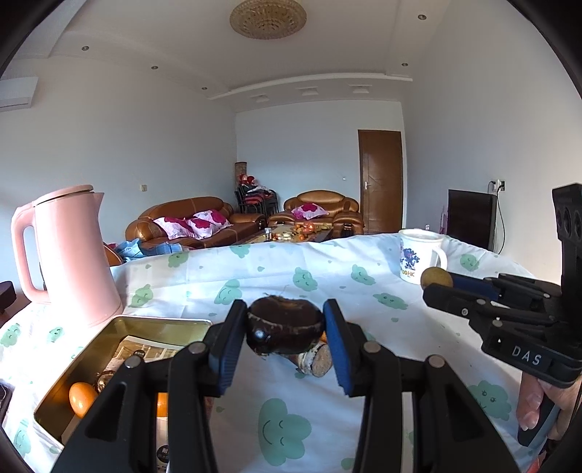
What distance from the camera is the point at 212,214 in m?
3.030

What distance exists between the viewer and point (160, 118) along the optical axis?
2.441 meters

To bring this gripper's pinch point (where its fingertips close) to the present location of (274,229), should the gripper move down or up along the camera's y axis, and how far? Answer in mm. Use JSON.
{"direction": "up", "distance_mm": 251}

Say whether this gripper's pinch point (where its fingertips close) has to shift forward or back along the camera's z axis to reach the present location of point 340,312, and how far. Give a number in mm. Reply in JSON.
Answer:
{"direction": "back", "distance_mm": 28}

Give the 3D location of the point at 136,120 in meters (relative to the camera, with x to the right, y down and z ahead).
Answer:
(-1.931, -1.674, 2.064)

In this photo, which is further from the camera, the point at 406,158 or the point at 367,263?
the point at 406,158

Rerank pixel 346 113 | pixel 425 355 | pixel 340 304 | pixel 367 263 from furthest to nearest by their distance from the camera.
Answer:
pixel 346 113 → pixel 367 263 → pixel 340 304 → pixel 425 355

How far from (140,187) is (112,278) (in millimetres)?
2705

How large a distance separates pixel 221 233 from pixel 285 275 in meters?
2.438

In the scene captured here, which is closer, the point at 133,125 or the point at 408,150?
the point at 133,125

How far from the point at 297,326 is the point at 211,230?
2.767m

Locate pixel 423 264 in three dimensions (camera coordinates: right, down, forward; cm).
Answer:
(26.6, 3.0, 36.6)

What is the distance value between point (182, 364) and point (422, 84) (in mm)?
3743

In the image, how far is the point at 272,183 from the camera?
14.609 feet

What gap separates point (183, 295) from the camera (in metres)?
0.369

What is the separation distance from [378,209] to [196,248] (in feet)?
11.245

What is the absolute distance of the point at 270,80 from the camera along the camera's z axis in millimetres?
3044

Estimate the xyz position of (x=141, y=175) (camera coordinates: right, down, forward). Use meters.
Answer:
(-1.855, -0.948, 2.329)

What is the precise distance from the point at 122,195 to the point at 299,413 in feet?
9.388

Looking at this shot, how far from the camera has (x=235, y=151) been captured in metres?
4.423

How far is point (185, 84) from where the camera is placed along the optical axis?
8.625 ft

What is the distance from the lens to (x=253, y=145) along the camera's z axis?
4.368 meters

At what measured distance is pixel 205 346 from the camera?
0.248 ft

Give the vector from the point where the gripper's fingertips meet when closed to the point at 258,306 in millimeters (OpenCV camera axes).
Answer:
(-13, -6, -23)

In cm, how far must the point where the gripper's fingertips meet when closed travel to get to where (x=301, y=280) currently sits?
29.9

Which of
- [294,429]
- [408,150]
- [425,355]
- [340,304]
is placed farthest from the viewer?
[408,150]

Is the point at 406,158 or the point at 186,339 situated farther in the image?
the point at 406,158
